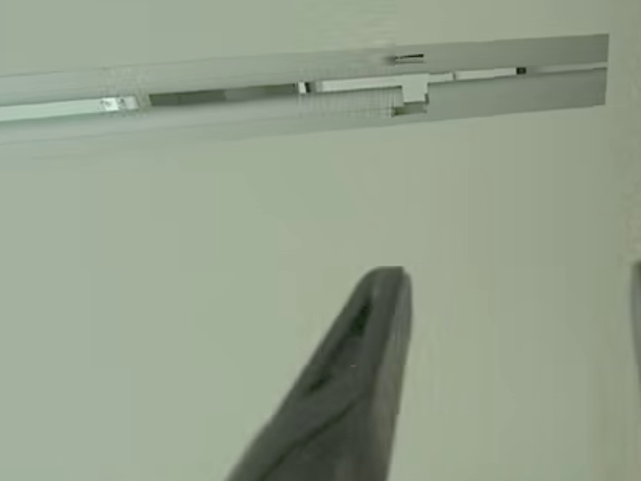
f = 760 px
**Question:** Distance of the point at [119, 269] from the lens?
**Answer:** 88.7 centimeters, roughly.

**Question:** Distance of the point at [553, 81] from the lens?
**Answer:** 74.3 centimeters, roughly.

**Question:** Distance of the point at [73, 350] from the lens?
**Answer:** 94.9 centimeters, roughly.

**Question:** Distance of the point at [36, 158] from the lens?
**Answer:** 80.3 centimeters, roughly.

